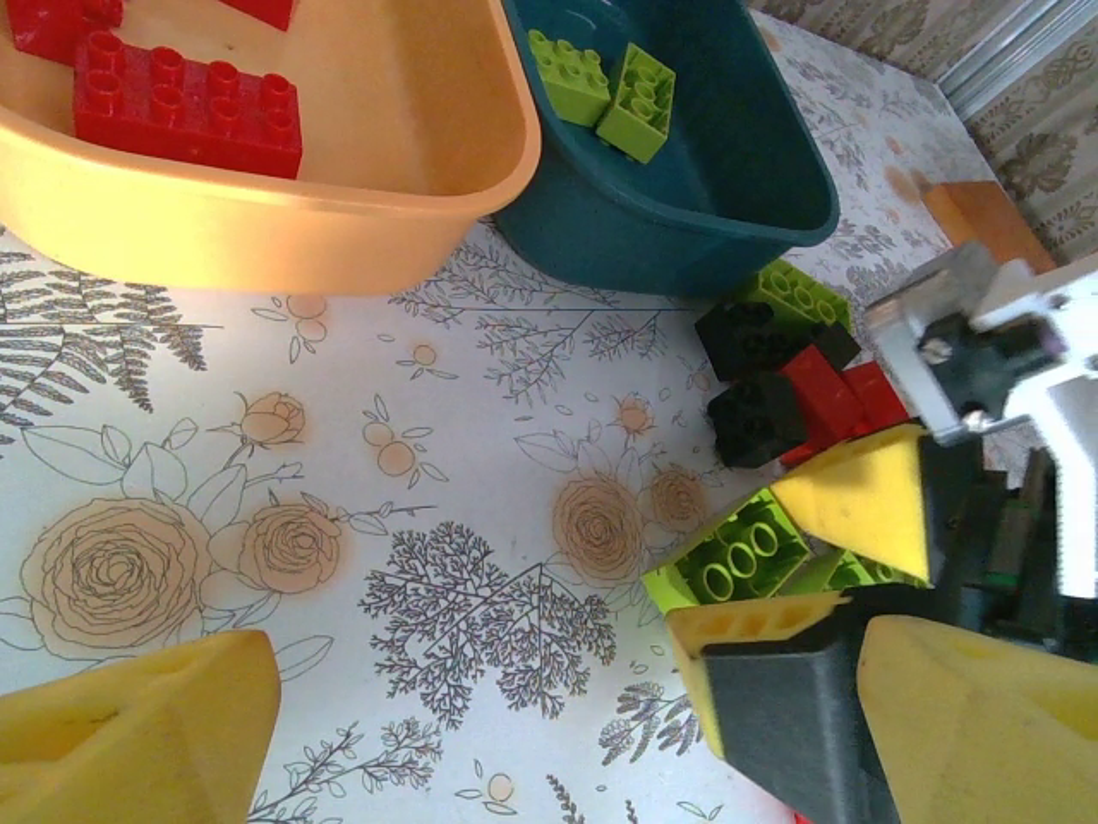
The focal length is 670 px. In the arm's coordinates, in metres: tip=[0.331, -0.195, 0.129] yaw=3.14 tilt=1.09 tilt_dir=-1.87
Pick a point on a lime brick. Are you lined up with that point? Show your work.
Lime brick: pixel (577, 86)
Where the gripper would land if lowered straight down: (362, 740)
Offset right in the picture ≈ 0.054 m
Offset up in the picture ≈ 0.284 m
Picture right, in the arm's axes = (cos(yaw), sin(yaw)) = (cos(3.14), sin(3.14)) = (-1.000, 0.002)
Picture up, in the arm's axes = (-sin(yaw), cos(yaw)) = (-0.002, -1.000)
Move = offset right × picture right + offset up × picture up = 0.054 × (-1.000, 0.002) + 0.284 × (-0.002, -1.000) = (-0.055, -0.284) m
Target = tip + move = (0.331, -0.195) + (-0.055, -0.284) = (0.276, -0.479) m
Length of the move = √((-0.055)² + (-0.284)²) = 0.289 m
Lined up (within 0.02 m)? 0.289 ≥ 0.02, so no
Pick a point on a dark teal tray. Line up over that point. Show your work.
Dark teal tray: pixel (738, 189)
Where the gripper would land if lowered straight down: (362, 740)
Offset right in the picture ≈ 0.150 m
Offset up in the picture ≈ 0.262 m
Picture right, in the arm's axes = (cos(yaw), sin(yaw)) = (cos(3.14), sin(3.14)) = (-1.000, 0.002)
Picture up, in the arm's axes = (-sin(yaw), cos(yaw)) = (-0.002, -1.000)
Move = offset right × picture right + offset up × picture up = 0.150 × (-1.000, 0.002) + 0.262 × (-0.002, -1.000) = (-0.151, -0.262) m
Target = tip + move = (0.331, -0.195) + (-0.151, -0.262) = (0.180, -0.457) m
Length of the move = √((-0.151)² + (-0.262)²) = 0.302 m
Already lined up (within 0.02 m)? 0.302 ≥ 0.02, so no
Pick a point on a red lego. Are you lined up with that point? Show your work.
Red lego: pixel (158, 103)
Where the gripper would land if lowered straight down: (362, 740)
Offset right in the picture ≈ -0.094 m
Offset up in the picture ≈ 0.164 m
Picture right, in the arm's axes = (cos(yaw), sin(yaw)) = (cos(3.14), sin(3.14)) = (-1.000, 0.002)
Picture up, in the arm's axes = (-sin(yaw), cos(yaw)) = (-0.002, -1.000)
Move = offset right × picture right + offset up × picture up = -0.094 × (-1.000, 0.002) + 0.164 × (-0.002, -1.000) = (0.094, -0.164) m
Target = tip + move = (0.331, -0.195) + (0.094, -0.164) = (0.425, -0.359) m
Length of the move = √(0.094² + (-0.164)²) = 0.189 m
Lined up (within 0.02 m)? 0.189 ≥ 0.02, so no
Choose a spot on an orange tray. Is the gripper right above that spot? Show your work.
Orange tray: pixel (417, 107)
Where the gripper would land if lowered straight down: (362, 740)
Offset right in the picture ≈ -0.016 m (measured parallel to the ground, though from here the point appears right of the landing spot)
Offset up in the picture ≈ 0.234 m
Picture right, in the arm's axes = (cos(yaw), sin(yaw)) = (cos(3.14), sin(3.14)) = (-1.000, 0.002)
Picture up, in the arm's axes = (-sin(yaw), cos(yaw)) = (-0.002, -1.000)
Move = offset right × picture right + offset up × picture up = -0.016 × (-1.000, 0.002) + 0.234 × (-0.002, -1.000) = (0.016, -0.234) m
Target = tip + move = (0.331, -0.195) + (0.016, -0.234) = (0.347, -0.429) m
Length of the move = √(0.016² + (-0.234)²) = 0.235 m
Lined up (within 0.02 m)? 0.235 ≥ 0.02, so no
